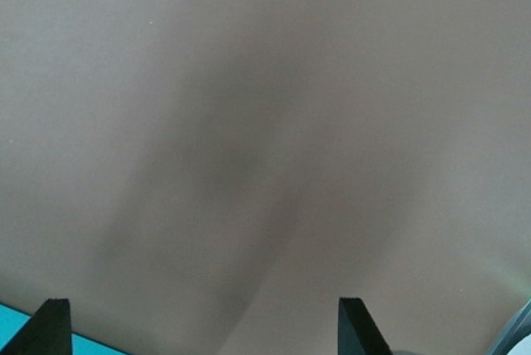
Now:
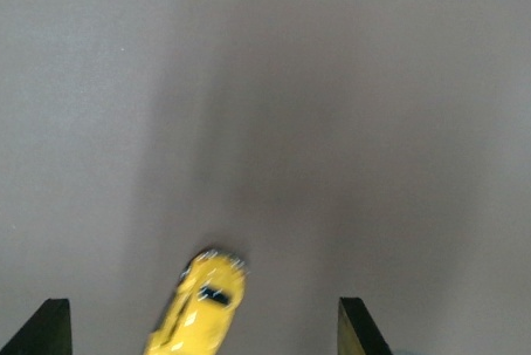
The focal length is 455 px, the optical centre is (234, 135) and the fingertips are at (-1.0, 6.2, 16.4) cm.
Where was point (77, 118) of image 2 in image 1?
[93, 67]
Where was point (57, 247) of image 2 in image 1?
[45, 169]
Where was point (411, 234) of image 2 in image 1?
[339, 240]
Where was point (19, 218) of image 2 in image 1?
[18, 135]
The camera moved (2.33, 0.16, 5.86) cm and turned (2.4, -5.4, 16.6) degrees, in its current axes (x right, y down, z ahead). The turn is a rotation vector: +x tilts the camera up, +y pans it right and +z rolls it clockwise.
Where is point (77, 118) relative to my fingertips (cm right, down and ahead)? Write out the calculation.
Match in image 1: (93, 67)
Lens distortion: small
Without the rotation = (93, 67) rotated by (-2.4, 5.4, -16.6) degrees = (128, 123)
Shift in x = 128 - 77 = 51 px
Pixels from centre = 128 - 234 = -106 px
Depth = (focal length × move right - pixels from centre × move ahead) / shift = (455 × 2.33 - (-106) × 5.86) / 51 = (1060.15 - (-621.16)) / 51 = 1681.31 / 51 = 33.0 cm
Right of the camera = (x - centre x) × depth / focal length = (77 - 234) × 33.0 / 455 = -11.4 cm
Down from the camera = (y - centre y) × depth / focal length = (118 - 135) × 33.0 / 455 = -1.2 cm
From the fingertips = (right, down, depth) - fingertips = (-11.4, -1.2, 33.0) - (-1.0, 6.2, 16.4) = (-10.4, -7.4, 16.6) cm
Between the fingers? no
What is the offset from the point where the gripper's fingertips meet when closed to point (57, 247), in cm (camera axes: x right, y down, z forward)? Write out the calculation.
Match in image 1: (45, 169)
Lens distortion: small
Without the rotation = (45, 169) rotated by (-2.4, 5.4, -16.6) degrees = (112, 232)
Shift in x = 112 - 57 = 55 px
Pixels from centre = 112 - 234 = -122 px
Depth = (focal length × move right - pixels from centre × move ahead) / shift = (455 × 2.33 - (-122) × 5.86) / 55 = (1060.15 - (-714.92)) / 55 = 1775.07 / 55 = 32.3 cm
Right of the camera = (x - centre x) × depth / focal length = (57 - 234) × 32.3 / 455 = -12.6 cm
Down from the camera = (y - centre y) × depth / focal length = (247 - 135) × 32.3 / 455 = 8.0 cm
From the fingertips = (right, down, depth) - fingertips = (-12.6, 8.0, 32.3) - (-1.0, 6.2, 16.4) = (-11.6, 1.8, 15.9) cm
Between the fingers? no
